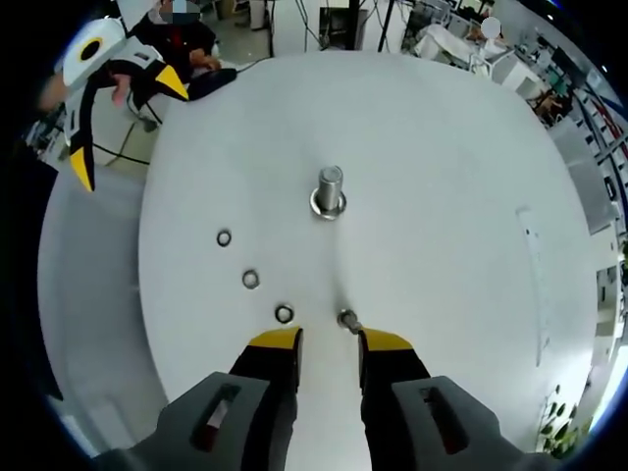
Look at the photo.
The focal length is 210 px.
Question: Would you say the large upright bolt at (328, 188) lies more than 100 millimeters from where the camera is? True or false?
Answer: True

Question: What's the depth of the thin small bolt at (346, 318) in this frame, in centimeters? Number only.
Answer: 18.6

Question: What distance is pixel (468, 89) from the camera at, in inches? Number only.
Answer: 12.4

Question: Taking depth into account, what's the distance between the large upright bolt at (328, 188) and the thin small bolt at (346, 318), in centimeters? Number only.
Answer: 11.9

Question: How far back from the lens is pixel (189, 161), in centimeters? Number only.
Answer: 23.7

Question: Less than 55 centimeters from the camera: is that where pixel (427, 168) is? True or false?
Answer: True

